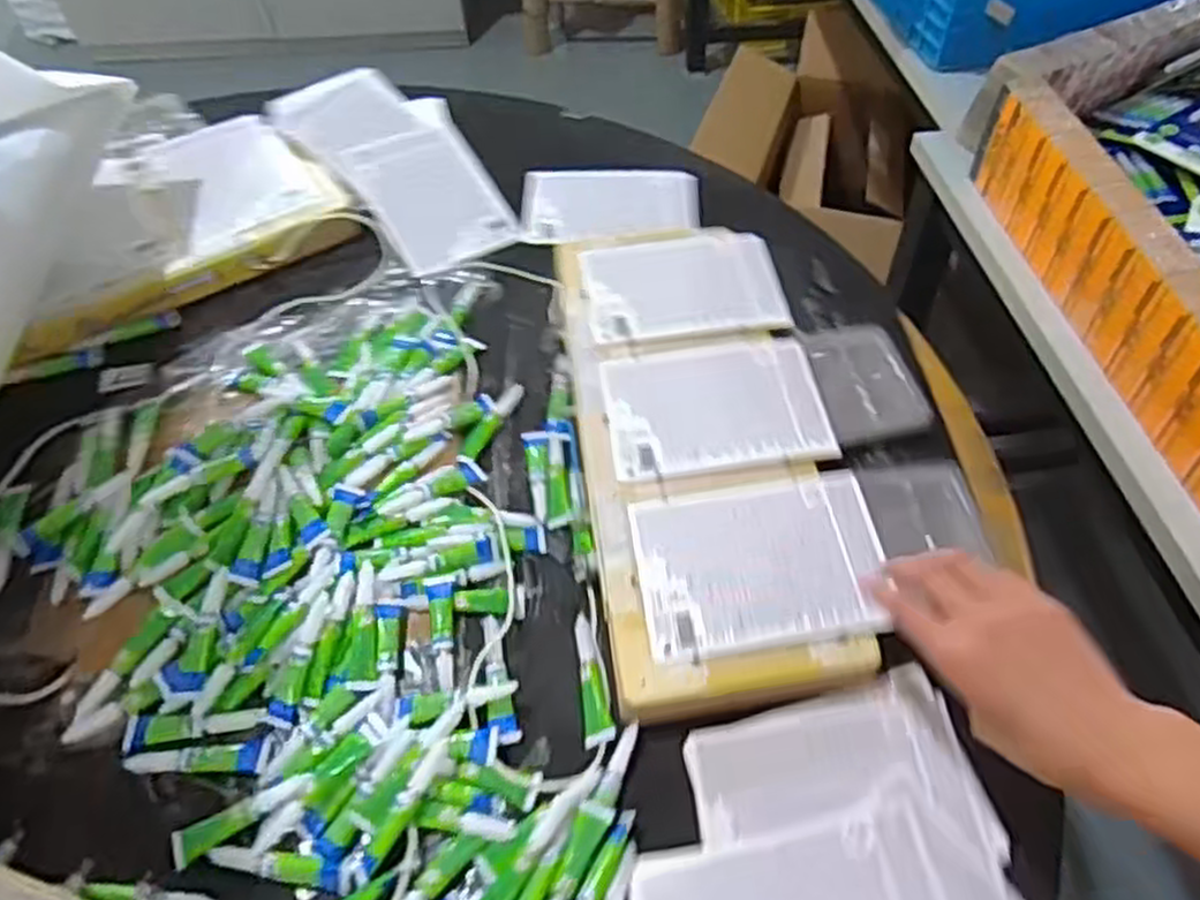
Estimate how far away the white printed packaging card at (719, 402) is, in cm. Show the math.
Opposite edges: (607, 422), (820, 395)
Physical size ≈ 16.9 cm
Apparent size = √((820 - 607)² + (422 - 395)²) = 215 px
Focal length ≈ 870 px
Depth = focal length · physical size / apparent size = 870 · 16.9 / 215 = 68.4 cm
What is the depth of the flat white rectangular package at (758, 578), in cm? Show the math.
Opposite edges: (639, 590), (885, 553)
Physical size ≈ 16.9 cm
Apparent size = √((885 - 639)² + (590 - 553)²) = 249 px
Depth = focal length · physical size / apparent size = 870 · 16.9 / 249 = 59.0 cm
